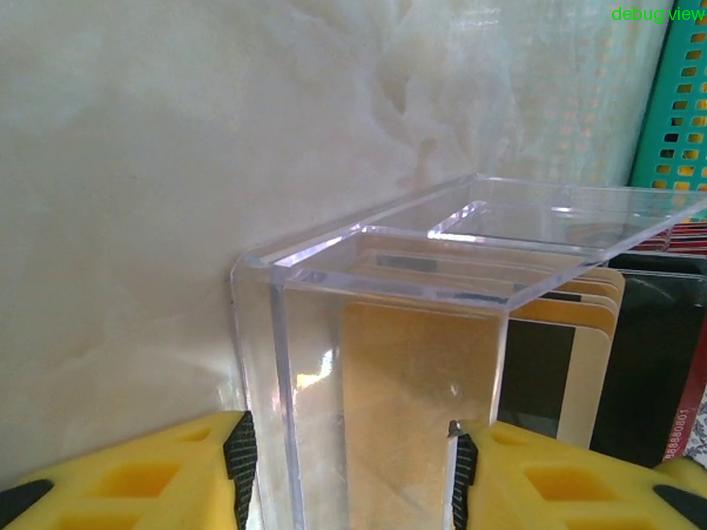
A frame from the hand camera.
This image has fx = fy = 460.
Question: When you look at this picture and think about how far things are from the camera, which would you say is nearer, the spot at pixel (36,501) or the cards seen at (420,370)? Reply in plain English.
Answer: The spot at pixel (36,501).

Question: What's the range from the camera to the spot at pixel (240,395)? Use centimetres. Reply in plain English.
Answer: 9.5 centimeters, roughly.

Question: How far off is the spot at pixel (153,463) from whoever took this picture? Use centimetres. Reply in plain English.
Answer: Somewhere near 7.0 centimeters.

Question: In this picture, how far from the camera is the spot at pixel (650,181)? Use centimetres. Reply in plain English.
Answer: Close to 32.5 centimeters.

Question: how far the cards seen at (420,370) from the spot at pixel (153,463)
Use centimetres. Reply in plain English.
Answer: approx 5.4 centimeters

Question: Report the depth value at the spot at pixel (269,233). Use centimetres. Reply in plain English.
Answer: Estimated at 9.2 centimeters.

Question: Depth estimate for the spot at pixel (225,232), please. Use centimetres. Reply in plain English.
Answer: Maybe 8.3 centimeters.

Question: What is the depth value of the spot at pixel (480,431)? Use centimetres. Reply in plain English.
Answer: About 8.1 centimeters.

